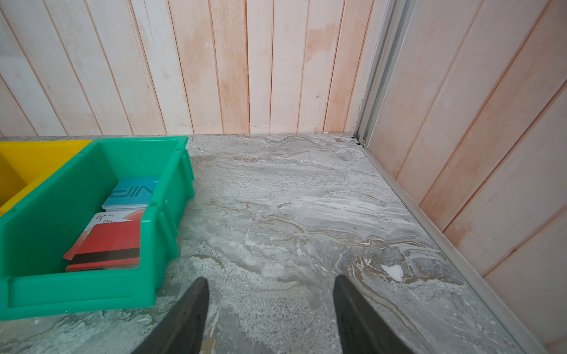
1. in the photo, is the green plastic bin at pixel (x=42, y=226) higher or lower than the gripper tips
Higher.
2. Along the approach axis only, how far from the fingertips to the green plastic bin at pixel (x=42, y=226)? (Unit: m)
Around 0.080 m.
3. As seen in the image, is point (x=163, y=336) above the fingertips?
No.
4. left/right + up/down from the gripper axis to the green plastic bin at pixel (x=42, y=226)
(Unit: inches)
Left: 8.1 in, down: 1.3 in.
